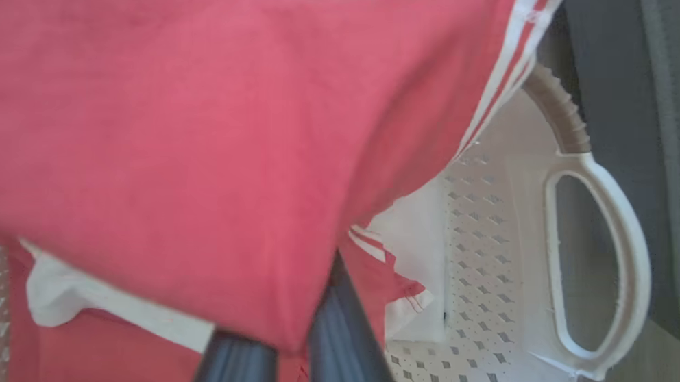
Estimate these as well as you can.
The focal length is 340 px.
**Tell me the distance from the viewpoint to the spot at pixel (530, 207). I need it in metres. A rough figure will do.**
0.19 metres

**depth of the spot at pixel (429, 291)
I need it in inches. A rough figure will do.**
10 inches

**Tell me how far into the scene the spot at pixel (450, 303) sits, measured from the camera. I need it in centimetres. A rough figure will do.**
26 centimetres

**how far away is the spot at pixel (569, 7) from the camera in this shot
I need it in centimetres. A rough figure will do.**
29 centimetres

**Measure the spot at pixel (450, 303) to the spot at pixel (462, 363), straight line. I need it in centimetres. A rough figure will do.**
4 centimetres

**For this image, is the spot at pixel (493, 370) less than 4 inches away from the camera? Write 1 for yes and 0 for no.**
0

